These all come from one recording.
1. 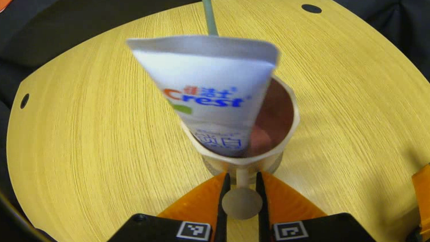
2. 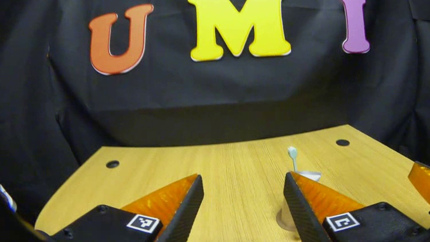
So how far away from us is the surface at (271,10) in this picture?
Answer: around 17.4 inches
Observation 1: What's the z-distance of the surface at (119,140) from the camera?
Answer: around 11.0 inches
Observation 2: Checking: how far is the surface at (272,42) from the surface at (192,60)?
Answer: around 9.9 inches
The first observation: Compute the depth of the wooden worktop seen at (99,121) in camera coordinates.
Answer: around 12.0 inches
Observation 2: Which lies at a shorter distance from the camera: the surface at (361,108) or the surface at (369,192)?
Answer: the surface at (369,192)
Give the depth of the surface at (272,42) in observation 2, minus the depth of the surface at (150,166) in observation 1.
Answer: 9.3 inches
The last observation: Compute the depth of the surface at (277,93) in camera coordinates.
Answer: around 21.8 inches
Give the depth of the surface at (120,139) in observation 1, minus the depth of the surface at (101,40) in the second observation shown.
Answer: -8.0 inches
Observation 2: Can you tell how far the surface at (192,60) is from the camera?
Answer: around 20.6 inches
